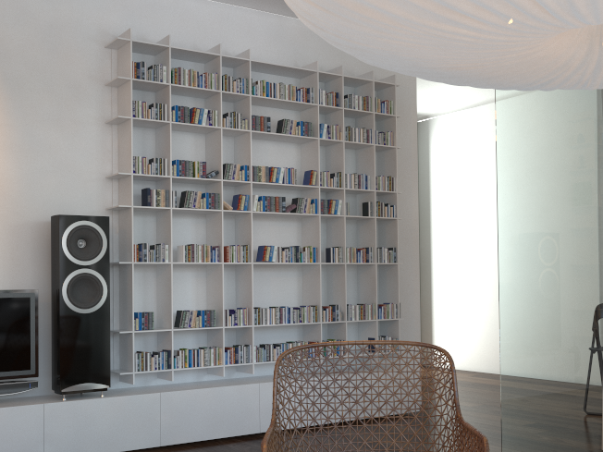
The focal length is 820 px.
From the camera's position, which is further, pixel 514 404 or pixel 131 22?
pixel 131 22

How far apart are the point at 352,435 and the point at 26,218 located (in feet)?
7.52

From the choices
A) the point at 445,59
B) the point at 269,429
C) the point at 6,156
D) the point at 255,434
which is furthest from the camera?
the point at 255,434

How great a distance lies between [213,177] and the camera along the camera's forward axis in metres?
5.25

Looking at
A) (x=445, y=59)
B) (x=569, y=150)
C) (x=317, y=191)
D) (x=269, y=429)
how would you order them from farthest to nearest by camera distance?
1. (x=317, y=191)
2. (x=569, y=150)
3. (x=269, y=429)
4. (x=445, y=59)

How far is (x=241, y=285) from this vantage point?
5.32 meters

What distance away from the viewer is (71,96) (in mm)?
4928

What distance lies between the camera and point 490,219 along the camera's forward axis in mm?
8216

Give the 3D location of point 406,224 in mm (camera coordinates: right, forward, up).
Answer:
(801, 6198, 14)

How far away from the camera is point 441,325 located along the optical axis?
879cm

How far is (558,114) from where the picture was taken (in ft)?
11.0

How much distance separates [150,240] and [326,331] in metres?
1.43

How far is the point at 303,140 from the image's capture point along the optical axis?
562 centimetres

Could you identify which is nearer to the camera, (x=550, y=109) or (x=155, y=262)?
(x=550, y=109)

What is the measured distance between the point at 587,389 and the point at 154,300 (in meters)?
2.82

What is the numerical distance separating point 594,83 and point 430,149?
23.0 ft

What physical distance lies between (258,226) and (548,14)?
4050mm

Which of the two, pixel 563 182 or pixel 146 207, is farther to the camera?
pixel 146 207

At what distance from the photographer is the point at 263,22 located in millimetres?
5645

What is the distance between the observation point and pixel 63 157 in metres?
4.88

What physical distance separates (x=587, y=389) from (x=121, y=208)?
289cm

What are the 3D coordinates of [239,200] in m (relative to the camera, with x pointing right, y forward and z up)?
(-0.39, 5.22, 0.16)

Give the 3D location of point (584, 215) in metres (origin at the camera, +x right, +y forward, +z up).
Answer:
(1.14, 3.22, 0.04)
